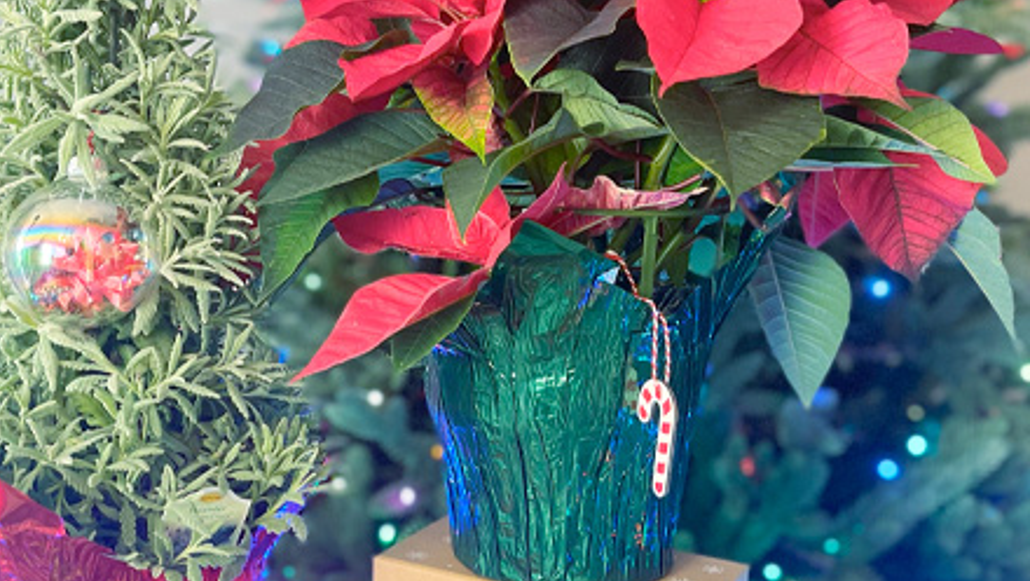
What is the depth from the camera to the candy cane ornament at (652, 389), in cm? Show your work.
Edges: (617, 253), (662, 499)
Physical span across the view ≈ 12.2 cm
Apparent span = √((662 - 617)² + (499 - 253)²) = 250 px
Focal length ≈ 1040 px
Depth = focal length × physical span / apparent span = 1040 × 12.2 / 250 = 50.8 cm
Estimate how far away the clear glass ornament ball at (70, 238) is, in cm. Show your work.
Edges: (76, 157), (76, 316)
Physical span across the view ≈ 7.4 cm
Apparent span = 316 - 157 = 159 px
Depth = focal length × physical span / apparent span = 1040 × 7.4 / 159 = 48.4 cm
